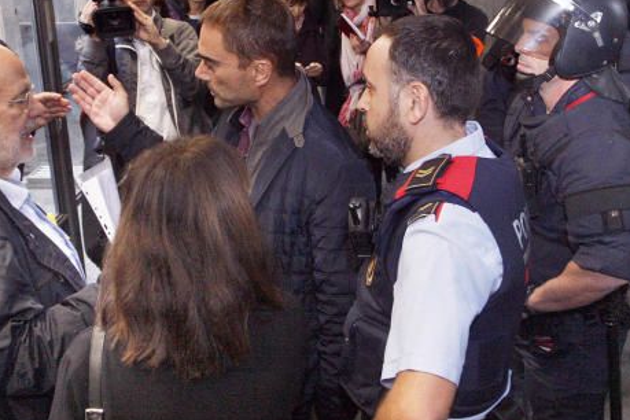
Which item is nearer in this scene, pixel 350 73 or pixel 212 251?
pixel 212 251

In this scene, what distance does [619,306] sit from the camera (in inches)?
103

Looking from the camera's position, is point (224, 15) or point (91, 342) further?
point (224, 15)

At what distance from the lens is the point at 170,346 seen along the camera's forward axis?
1436mm

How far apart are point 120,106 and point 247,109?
0.41 meters

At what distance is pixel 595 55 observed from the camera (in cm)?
251

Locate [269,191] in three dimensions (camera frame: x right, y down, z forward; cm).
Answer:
(-13, -5, 226)

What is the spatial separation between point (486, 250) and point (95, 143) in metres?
1.69

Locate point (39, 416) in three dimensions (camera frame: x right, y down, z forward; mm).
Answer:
(-684, 510, 2041)

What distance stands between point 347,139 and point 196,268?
1.07 metres

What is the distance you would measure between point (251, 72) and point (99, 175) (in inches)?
22.5

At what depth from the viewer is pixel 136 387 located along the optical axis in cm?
146

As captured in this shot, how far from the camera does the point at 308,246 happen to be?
2.28 m

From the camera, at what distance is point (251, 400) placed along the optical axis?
149 cm

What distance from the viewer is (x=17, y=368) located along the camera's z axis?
6.12 ft

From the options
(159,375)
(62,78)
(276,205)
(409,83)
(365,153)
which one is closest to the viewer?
(159,375)

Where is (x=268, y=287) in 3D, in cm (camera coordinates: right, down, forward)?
(-9, 15, 154)

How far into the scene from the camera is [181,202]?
1489mm

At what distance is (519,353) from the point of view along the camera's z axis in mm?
2591

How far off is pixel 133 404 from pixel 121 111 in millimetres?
1283

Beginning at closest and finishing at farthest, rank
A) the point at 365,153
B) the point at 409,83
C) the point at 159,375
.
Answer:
the point at 159,375 → the point at 409,83 → the point at 365,153

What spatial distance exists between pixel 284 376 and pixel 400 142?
672 millimetres

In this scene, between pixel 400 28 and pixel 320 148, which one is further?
pixel 320 148
